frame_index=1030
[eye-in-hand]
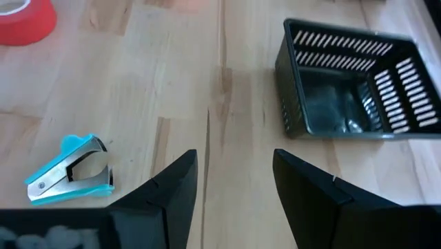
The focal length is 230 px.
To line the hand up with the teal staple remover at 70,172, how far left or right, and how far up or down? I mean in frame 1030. Left 11.6 cm / down 3.2 cm
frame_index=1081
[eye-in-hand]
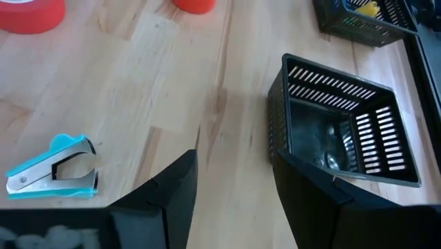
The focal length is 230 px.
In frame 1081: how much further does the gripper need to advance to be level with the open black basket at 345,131 16.6 cm
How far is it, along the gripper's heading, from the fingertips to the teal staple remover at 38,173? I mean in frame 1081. 3.2 cm
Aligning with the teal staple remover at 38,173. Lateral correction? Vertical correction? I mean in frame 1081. Left 13.2 cm / down 2.9 cm
